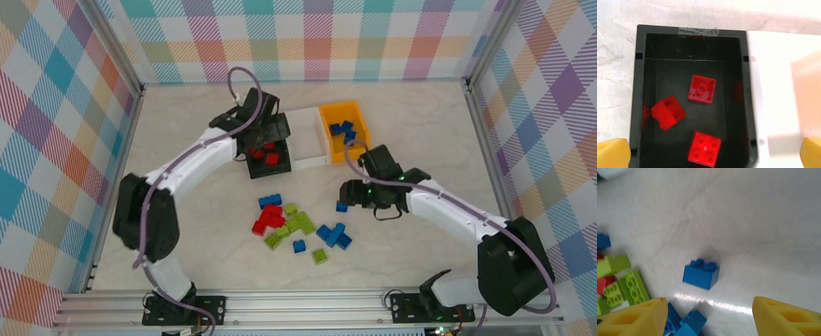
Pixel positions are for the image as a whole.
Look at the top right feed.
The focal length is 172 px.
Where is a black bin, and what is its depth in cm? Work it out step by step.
Pixel: (641, 108)
Edges: (632, 105), (753, 111)
Size in the image = √((753 − 632)² + (111 − 105)²) = 121 px
Actual size ≈ 12.1 cm
Depth = focal length × actual size / size in the image = 172 × 12.1 / 121 = 17.2 cm
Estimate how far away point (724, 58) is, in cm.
24.9
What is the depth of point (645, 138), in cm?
17.2
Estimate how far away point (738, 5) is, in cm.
29.8
